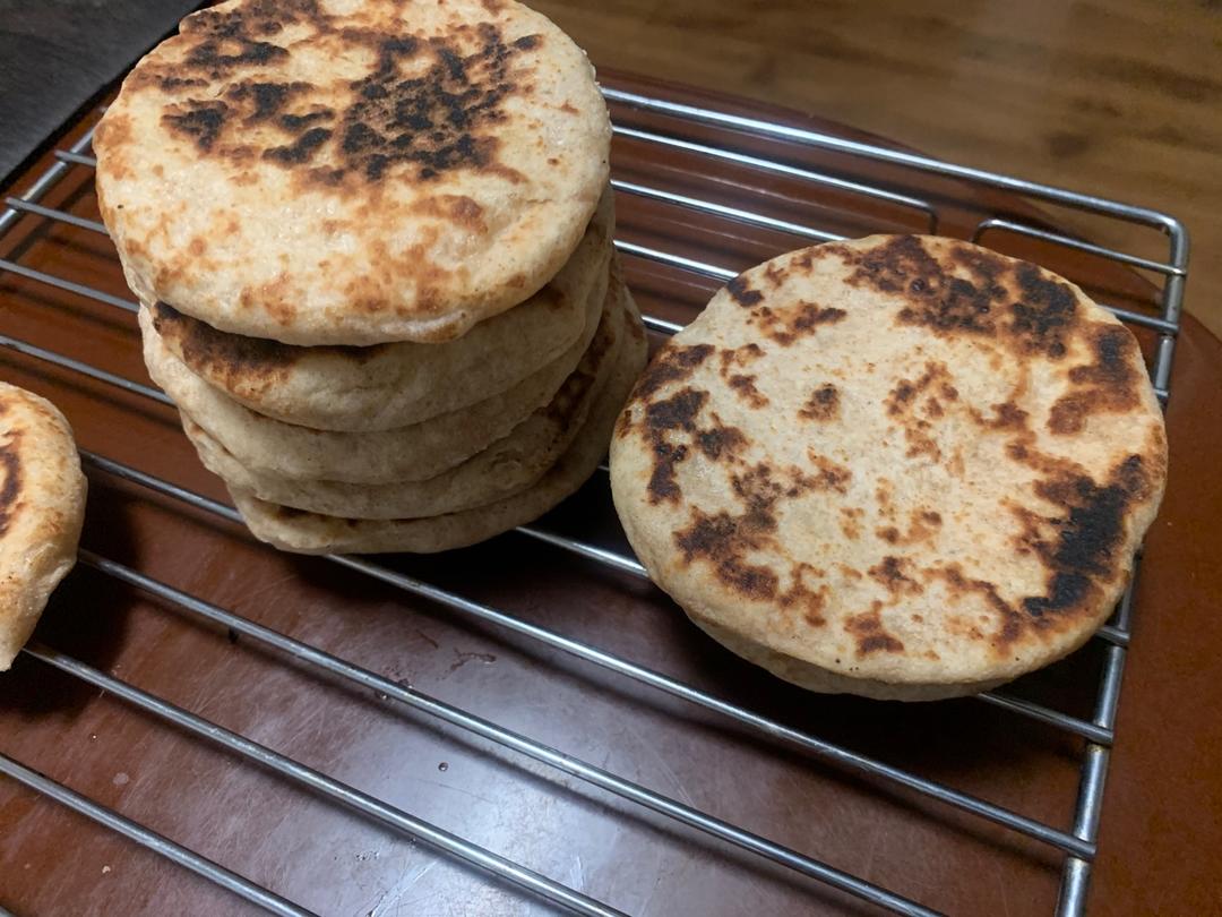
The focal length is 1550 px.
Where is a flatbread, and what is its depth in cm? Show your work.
Location: (895, 466)
Opposite edges: (611, 476), (1163, 456)
Apparent span = √((1163 - 611)² + (476 - 456)²) = 552 px
Real span ≈ 12.2 cm
Distance = focal length × real span / apparent span = 1550 × 12.2 / 552 = 34.3 cm
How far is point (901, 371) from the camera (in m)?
0.355
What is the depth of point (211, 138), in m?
0.326
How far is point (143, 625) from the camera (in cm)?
37.4
